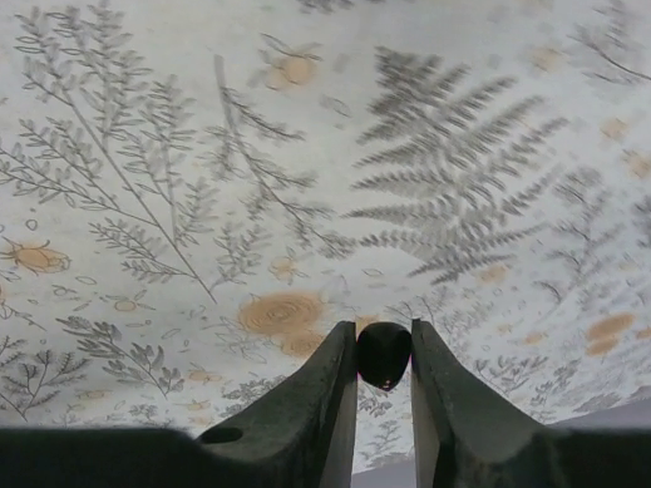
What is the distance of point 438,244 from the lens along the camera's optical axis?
0.271 meters

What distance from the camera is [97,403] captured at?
1.132 feet

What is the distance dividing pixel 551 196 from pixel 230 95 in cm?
15.9

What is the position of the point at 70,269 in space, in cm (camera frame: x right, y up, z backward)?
(-10.6, -1.1, -24.0)

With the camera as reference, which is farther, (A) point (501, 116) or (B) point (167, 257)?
(B) point (167, 257)

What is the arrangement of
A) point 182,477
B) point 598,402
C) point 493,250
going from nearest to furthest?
point 182,477
point 493,250
point 598,402

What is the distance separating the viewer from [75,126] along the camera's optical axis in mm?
184

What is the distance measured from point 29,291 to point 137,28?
0.140 m

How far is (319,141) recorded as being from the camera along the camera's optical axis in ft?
0.673

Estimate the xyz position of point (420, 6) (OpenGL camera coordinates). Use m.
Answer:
(0.030, 0.073, -0.167)

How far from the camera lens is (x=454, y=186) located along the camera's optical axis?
9.34 inches

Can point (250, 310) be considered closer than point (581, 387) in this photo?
Yes

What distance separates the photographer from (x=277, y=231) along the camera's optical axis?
0.242m

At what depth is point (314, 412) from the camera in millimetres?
81

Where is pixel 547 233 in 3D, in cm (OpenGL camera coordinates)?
(11.9, 0.6, -28.1)

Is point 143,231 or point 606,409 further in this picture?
point 606,409

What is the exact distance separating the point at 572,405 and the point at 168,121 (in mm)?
534

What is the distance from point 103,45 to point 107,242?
0.298 ft

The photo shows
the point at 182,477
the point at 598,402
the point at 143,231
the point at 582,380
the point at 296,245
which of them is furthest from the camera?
the point at 598,402

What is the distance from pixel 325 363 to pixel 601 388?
525 millimetres

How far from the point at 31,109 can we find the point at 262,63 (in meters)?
0.072

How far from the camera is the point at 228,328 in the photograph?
300mm

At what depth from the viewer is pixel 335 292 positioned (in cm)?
29.0
